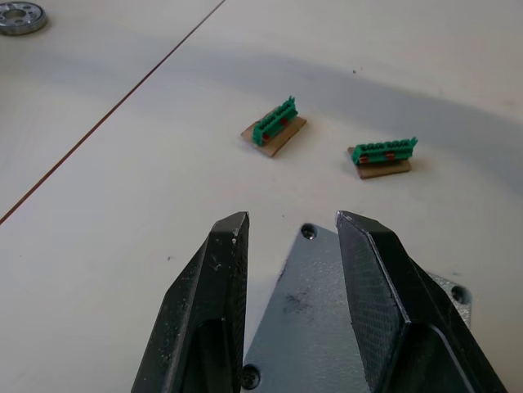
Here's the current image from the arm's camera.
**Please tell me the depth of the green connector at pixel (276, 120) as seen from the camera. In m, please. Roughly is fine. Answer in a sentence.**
The distance from the camera to the green connector at pixel (276, 120) comes out to 0.24 m.

